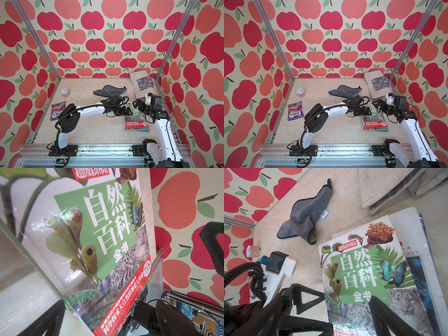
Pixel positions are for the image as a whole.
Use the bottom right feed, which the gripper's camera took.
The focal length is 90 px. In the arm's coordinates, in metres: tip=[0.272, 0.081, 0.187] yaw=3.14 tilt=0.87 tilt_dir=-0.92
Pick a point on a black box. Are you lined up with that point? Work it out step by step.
Black box: pixel (277, 262)
Going straight down, the gripper lands at: (358, 287)
Offset right in the image ≈ -0.089 m
Offset up in the image ≈ 0.041 m
Image right, in the arm's axes = (cos(yaw), sin(yaw)) = (cos(3.14), sin(3.14)) = (-1.000, 0.002)
Image up, in the arm's axes = (-sin(yaw), cos(yaw)) = (-0.002, -1.000)
Move = offset right × image right + offset up × image up = -0.089 × (-1.000, 0.002) + 0.041 × (-0.002, -1.000) = (0.089, -0.041) m
Goal = tip + move = (0.272, 0.081) + (0.089, -0.041) = (0.361, 0.040) m
Length of the move = √(0.089² + (-0.041)²) = 0.098 m
Lined up (within 0.02 m)? 0.098 ≥ 0.02, so no
